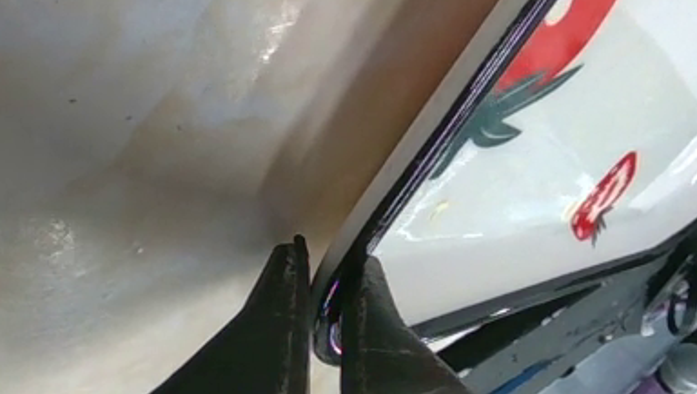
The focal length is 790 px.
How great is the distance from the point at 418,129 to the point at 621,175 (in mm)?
162

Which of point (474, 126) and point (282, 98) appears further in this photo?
point (474, 126)

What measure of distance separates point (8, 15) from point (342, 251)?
3.02 inches

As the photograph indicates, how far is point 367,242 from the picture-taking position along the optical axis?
0.462 ft

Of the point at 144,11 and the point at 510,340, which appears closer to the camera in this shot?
the point at 144,11

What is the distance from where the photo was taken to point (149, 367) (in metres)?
0.15

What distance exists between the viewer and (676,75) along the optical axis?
0.24 meters

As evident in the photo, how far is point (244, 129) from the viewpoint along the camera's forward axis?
118mm

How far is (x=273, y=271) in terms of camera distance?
132 millimetres

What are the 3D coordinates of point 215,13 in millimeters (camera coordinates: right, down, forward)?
(-17, -23, 97)

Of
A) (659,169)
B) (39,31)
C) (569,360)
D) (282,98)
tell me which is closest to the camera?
(39,31)

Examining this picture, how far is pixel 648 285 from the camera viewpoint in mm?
475

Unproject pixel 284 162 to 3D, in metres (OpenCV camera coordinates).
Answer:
(-0.011, -0.006, 0.132)

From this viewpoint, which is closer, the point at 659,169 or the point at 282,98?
the point at 282,98

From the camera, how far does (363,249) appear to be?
5.55 inches

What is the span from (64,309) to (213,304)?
0.04 metres

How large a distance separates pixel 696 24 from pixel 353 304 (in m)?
0.15

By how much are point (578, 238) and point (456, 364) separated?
73 mm

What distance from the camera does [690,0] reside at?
0.656ft

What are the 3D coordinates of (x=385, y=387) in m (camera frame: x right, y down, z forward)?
(0.004, 0.020, 0.085)

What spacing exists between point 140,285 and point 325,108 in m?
0.04

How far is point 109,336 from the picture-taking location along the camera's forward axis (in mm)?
137

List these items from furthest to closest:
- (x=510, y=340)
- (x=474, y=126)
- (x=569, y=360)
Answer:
(x=569, y=360) > (x=510, y=340) > (x=474, y=126)
